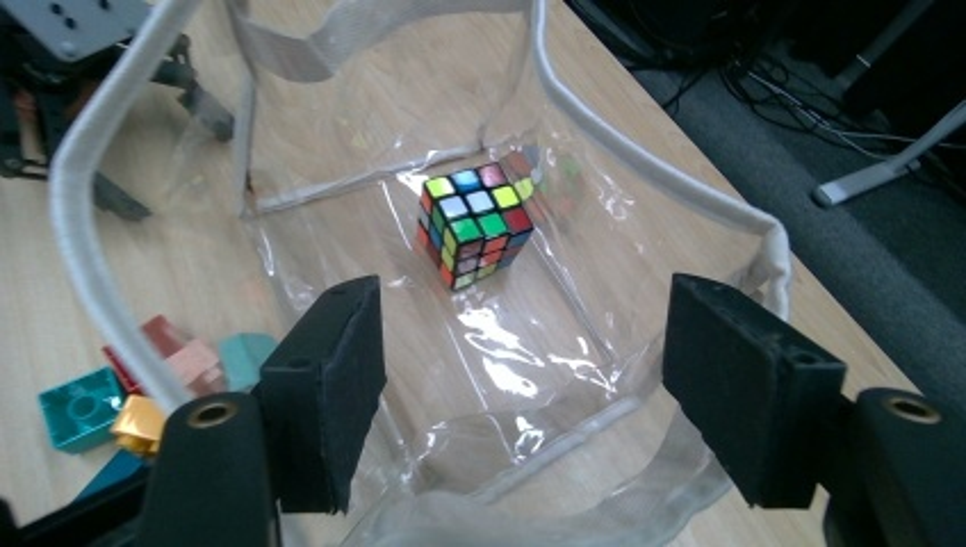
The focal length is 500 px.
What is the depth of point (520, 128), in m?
0.445
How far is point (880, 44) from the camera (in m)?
1.705
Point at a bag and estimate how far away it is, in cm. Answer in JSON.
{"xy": [534, 447], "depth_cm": 30.8}
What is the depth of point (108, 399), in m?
0.258
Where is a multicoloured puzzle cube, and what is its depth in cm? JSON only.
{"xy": [475, 231], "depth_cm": 30.8}
